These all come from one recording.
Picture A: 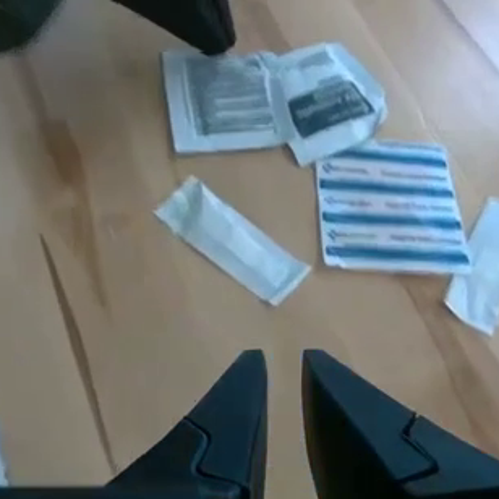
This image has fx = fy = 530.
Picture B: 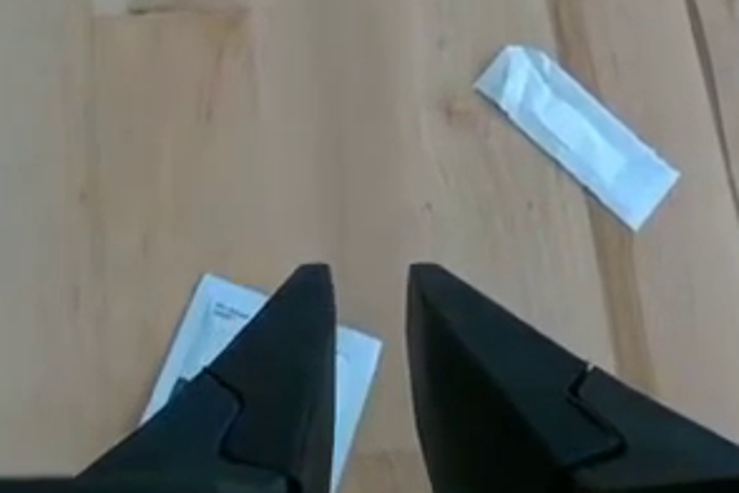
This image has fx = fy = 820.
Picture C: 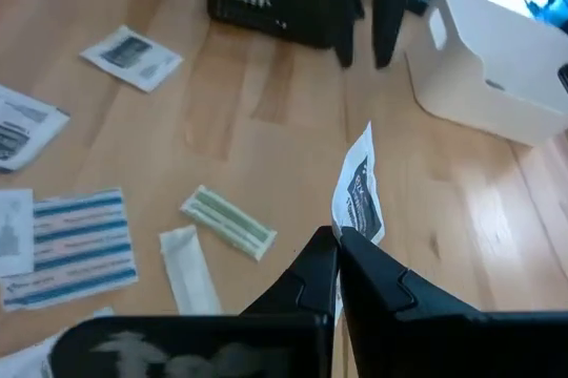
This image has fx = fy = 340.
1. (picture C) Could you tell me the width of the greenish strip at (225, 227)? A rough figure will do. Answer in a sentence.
The real width of the greenish strip at (225, 227) is roughly 0.02 meters.
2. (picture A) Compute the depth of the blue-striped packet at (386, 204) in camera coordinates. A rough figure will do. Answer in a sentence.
The camera's distance to the blue-striped packet at (386, 204) comes out to 0.22 meters.
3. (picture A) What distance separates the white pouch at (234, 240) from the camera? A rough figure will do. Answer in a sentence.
The camera is separated from the white pouch at (234, 240) by 0.20 meters.
